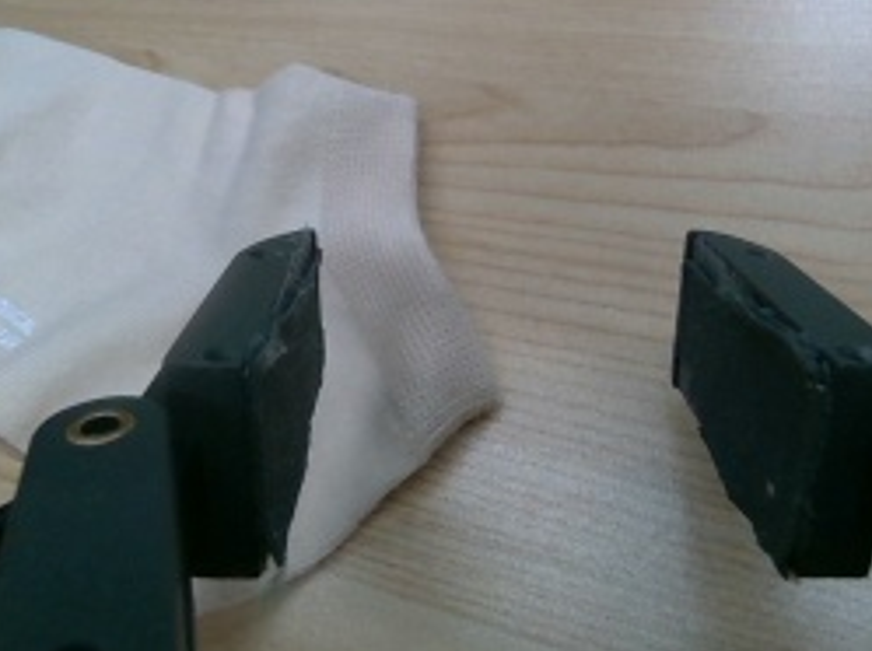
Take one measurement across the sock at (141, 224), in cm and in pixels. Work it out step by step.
Physical span: about 8.3 cm
Opposite edges: (19, 447), (214, 91)
Span in the image = sqrt((214 - 19)^2 + (447 - 91)^2) = 406 px
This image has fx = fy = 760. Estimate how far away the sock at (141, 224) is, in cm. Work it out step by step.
Distance from the camera = focal length * physical span / span in the image = 760 * 8.3 / 406 = 15.5 cm
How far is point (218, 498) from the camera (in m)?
0.070
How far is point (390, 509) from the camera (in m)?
0.113
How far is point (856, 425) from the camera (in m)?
0.067
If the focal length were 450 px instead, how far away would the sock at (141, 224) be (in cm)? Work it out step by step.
Distance from the camera = focal length * physical span / span in the image = 450 * 8.3 / 406 = 9.2 cm
